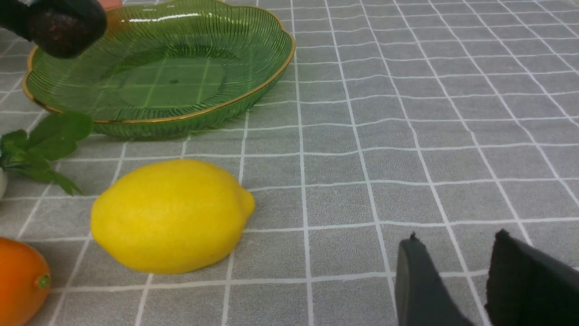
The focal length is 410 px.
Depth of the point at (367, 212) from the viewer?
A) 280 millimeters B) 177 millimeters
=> A
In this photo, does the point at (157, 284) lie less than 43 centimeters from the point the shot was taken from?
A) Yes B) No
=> A
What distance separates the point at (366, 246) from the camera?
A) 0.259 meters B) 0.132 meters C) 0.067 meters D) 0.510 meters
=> A
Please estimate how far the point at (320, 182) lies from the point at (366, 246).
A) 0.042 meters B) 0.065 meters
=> B
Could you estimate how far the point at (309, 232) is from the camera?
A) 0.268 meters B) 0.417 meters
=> A
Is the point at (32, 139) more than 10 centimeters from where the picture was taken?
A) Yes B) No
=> A
